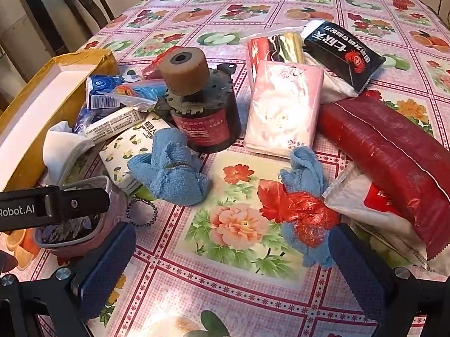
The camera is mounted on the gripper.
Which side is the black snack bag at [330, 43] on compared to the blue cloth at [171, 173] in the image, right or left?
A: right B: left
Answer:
A
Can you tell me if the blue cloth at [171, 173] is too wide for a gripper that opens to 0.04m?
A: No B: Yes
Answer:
B
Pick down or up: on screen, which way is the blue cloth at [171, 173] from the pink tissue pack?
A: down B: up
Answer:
A
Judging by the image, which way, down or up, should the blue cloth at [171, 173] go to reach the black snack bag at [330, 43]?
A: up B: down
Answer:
A
